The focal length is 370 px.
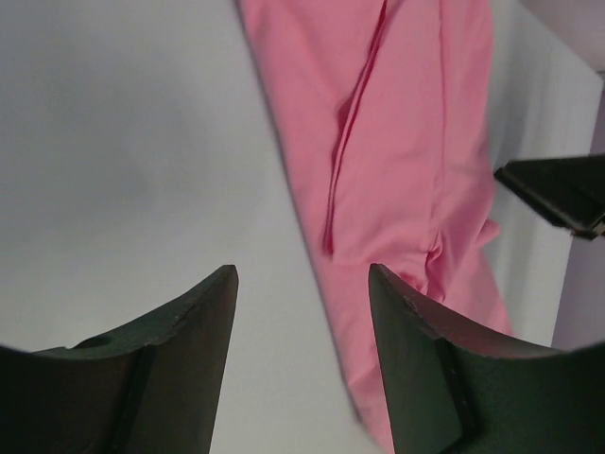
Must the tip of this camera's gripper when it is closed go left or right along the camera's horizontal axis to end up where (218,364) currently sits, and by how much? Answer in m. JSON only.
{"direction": "left", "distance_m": 0.028}

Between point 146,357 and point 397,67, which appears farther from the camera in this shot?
point 397,67

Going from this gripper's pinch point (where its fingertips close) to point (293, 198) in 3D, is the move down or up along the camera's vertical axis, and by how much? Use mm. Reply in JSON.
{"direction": "up", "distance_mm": 34}

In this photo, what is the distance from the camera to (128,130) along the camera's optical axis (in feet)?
0.532

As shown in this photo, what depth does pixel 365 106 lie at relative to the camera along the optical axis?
0.228 m

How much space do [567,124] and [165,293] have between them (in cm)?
59.2

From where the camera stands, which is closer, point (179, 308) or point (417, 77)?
point (179, 308)

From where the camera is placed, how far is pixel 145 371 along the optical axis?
6.7 cm

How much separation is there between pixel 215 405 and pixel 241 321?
9.7 centimetres

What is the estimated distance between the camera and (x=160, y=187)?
0.174 m

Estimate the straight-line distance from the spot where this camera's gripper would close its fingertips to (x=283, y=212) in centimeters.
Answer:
7.8

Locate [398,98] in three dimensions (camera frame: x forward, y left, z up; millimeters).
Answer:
(246, -59, 83)

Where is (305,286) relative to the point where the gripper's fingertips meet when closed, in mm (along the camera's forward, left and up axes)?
(92, 0, -22)

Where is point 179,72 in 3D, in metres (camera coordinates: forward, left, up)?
(0.174, 0.061, 0.071)

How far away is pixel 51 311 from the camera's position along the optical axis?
6.04 inches

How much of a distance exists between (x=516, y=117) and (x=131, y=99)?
0.411 m

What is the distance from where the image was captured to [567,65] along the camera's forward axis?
50.4cm

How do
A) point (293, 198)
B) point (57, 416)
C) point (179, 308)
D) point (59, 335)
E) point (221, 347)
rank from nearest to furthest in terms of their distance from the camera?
1. point (57, 416)
2. point (179, 308)
3. point (221, 347)
4. point (59, 335)
5. point (293, 198)

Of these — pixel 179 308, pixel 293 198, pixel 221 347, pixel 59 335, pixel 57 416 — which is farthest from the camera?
pixel 293 198

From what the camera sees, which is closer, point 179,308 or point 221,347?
point 179,308

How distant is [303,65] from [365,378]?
228mm

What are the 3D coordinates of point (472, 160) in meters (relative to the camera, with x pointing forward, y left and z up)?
(0.351, -0.153, 0.061)

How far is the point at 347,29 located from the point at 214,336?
0.175 m

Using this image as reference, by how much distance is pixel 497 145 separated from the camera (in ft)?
1.307

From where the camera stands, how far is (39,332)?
15.2cm

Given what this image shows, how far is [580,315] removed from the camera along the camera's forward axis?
2.126 ft

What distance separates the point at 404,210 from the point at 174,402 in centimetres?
22.9
